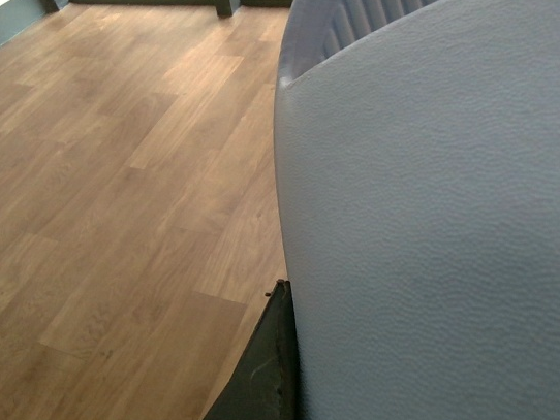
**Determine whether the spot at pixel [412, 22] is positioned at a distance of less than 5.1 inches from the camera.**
Yes

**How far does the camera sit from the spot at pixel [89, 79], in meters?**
Approximately 1.322 meters

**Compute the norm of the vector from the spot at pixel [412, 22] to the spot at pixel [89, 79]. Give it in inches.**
Approximately 57.8 inches

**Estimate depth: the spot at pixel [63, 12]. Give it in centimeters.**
Approximately 178.3 centimeters

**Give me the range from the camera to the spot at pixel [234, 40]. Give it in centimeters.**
Approximately 137.5 centimeters

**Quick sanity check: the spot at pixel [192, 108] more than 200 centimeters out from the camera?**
No

